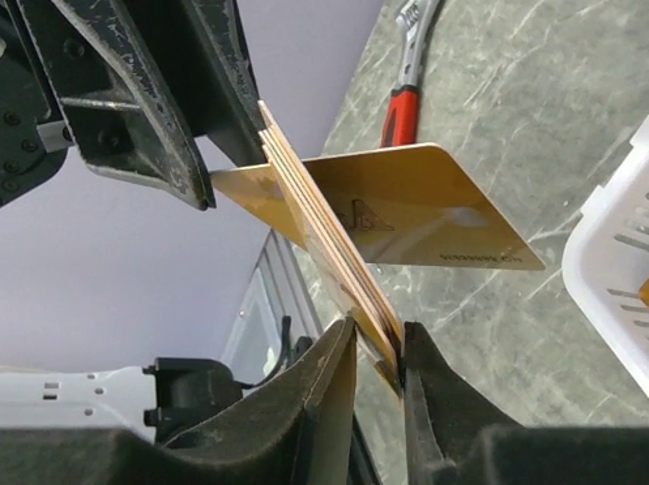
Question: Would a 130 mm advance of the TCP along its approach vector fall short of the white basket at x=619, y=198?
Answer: No.

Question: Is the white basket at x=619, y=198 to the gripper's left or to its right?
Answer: right

